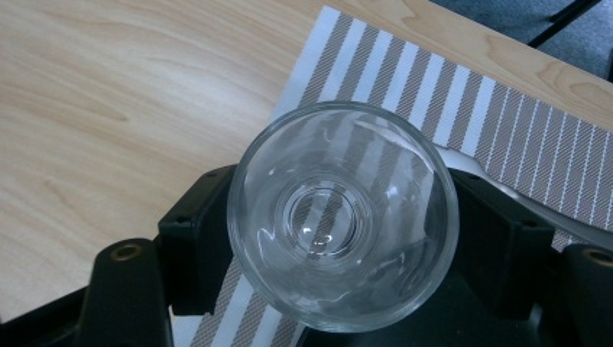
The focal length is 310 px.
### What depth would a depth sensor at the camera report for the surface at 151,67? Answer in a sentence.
That's 22 cm.

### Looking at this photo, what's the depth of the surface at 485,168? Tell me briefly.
Approximately 23 cm.

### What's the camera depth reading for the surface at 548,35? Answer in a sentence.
I'd say 91 cm.

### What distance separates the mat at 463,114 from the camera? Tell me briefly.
About 24 cm.

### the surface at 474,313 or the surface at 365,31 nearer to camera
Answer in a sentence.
The surface at 474,313 is nearer.

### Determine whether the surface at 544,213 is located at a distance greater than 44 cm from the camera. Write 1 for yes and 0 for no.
0

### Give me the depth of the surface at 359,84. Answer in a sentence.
The camera is 24 cm from the surface at 359,84.

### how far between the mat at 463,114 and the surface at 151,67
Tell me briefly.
Approximately 23 cm.

